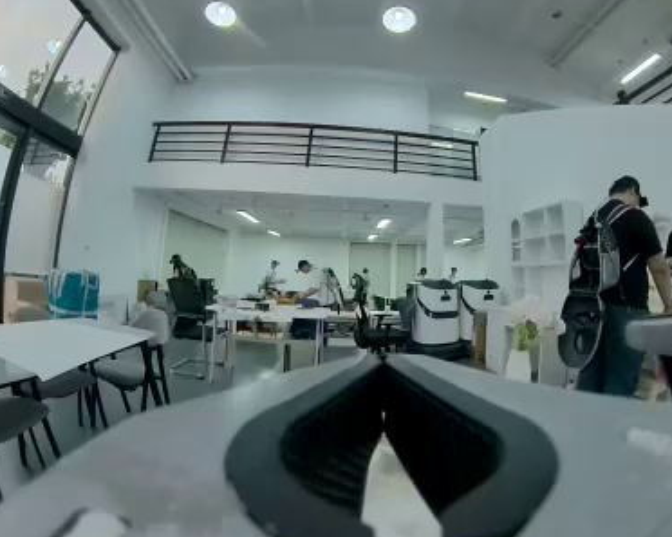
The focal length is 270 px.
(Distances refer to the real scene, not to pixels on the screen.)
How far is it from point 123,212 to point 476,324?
5553mm

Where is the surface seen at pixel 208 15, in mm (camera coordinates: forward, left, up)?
(2844, 2059, 3591)

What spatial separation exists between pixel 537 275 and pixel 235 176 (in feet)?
14.445

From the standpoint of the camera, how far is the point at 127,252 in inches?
165.98

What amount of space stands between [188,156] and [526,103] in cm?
653.7

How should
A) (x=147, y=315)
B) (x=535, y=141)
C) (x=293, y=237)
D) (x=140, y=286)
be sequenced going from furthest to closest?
(x=293, y=237)
(x=140, y=286)
(x=535, y=141)
(x=147, y=315)

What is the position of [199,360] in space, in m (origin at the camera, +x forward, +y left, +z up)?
(3.060, 1.575, -1.092)

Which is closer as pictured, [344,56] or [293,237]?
[344,56]

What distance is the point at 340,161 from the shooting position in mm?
4174

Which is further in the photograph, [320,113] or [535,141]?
[320,113]

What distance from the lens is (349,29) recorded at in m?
3.822

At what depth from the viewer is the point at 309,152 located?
412.6 centimetres

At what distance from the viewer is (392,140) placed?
4080mm

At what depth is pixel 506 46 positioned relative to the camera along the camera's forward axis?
3.530m

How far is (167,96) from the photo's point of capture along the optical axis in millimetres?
4242

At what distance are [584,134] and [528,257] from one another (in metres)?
1.474

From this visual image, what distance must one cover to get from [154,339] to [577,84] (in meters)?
7.943

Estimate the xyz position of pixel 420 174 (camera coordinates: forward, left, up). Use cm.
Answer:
(393.9, -131.0, 145.9)

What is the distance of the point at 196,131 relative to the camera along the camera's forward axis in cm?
423.4

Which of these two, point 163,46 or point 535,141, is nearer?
point 535,141

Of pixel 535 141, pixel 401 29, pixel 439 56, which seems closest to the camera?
pixel 535 141

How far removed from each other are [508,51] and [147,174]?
7290 millimetres

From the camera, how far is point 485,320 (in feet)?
9.980
